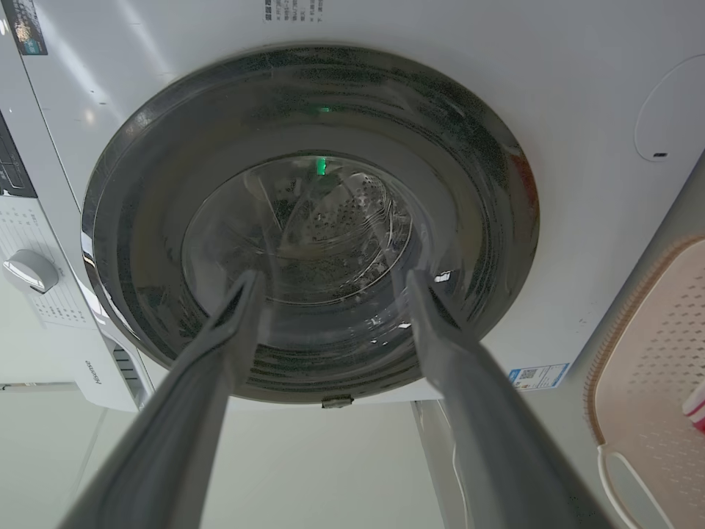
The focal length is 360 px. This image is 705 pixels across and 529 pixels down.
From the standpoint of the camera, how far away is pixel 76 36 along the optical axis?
10.57 inches

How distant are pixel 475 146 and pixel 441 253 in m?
0.131

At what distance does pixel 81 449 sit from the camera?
1355mm

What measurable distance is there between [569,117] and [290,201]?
1.008 feet

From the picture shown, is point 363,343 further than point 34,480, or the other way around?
point 34,480

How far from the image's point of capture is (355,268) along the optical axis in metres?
0.506

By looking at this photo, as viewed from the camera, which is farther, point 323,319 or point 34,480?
point 34,480

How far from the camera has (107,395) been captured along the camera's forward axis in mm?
552

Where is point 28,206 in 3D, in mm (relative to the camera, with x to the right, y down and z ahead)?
(-358, -64, 374)

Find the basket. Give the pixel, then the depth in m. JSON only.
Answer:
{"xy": [670, 331], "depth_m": 0.411}

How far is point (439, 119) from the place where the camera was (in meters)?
0.319

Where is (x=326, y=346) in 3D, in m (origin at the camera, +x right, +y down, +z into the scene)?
(-0.040, 0.122, 0.543)

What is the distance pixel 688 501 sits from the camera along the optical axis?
0.404 metres

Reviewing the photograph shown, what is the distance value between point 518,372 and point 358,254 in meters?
0.355

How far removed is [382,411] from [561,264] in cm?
123.0

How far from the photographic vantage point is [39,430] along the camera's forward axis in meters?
1.390

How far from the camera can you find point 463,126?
12.90 inches

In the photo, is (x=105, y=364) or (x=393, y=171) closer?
(x=393, y=171)
